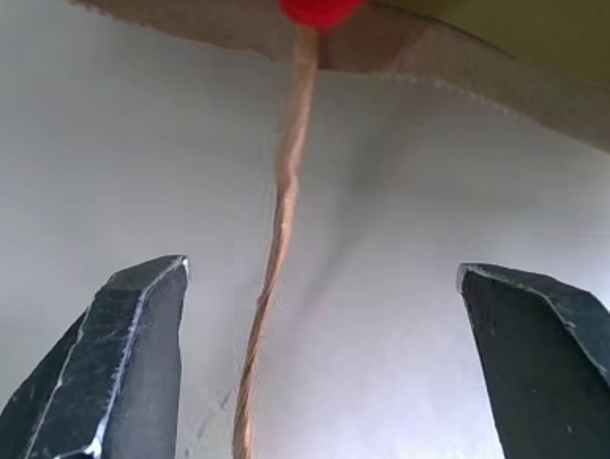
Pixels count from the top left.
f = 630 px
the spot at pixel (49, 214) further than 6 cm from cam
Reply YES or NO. YES.
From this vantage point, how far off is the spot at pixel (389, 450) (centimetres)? 12.8
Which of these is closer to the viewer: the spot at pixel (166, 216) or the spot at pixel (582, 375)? spot at pixel (582, 375)
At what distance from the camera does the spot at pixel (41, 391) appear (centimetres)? 6.4
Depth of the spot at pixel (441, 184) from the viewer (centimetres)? 14.4
